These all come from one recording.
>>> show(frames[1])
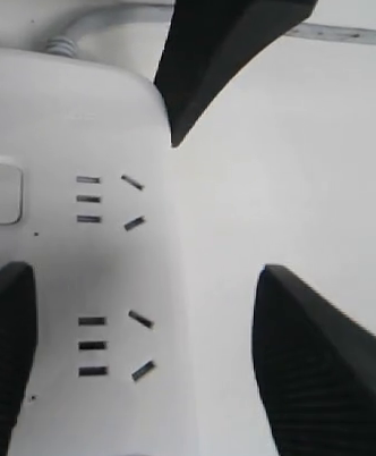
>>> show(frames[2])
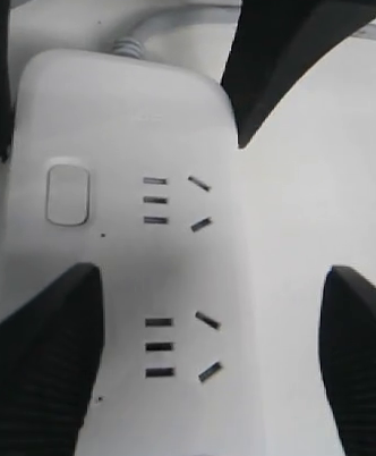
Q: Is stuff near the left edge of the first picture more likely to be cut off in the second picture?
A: no
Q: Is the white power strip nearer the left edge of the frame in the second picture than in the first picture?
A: no
